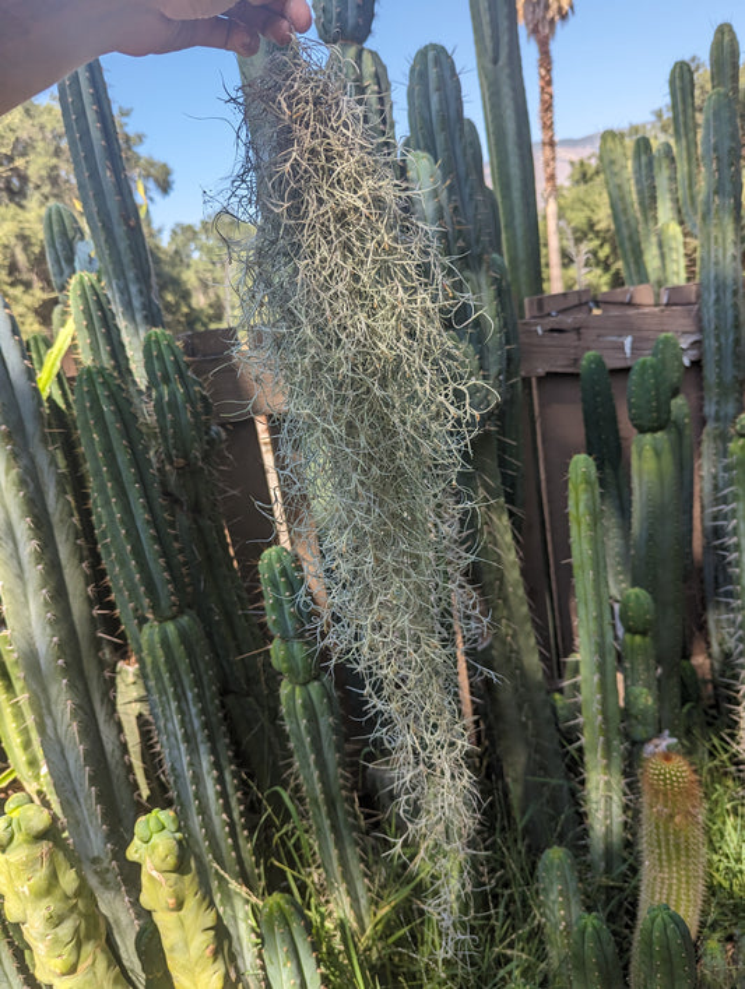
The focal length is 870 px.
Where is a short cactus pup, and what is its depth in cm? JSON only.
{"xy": [671, 841], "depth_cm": 143.1}
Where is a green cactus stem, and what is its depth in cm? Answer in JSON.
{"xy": [720, 354], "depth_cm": 213.3}
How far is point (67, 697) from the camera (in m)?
1.508
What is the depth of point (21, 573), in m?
1.497
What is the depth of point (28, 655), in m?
1.499
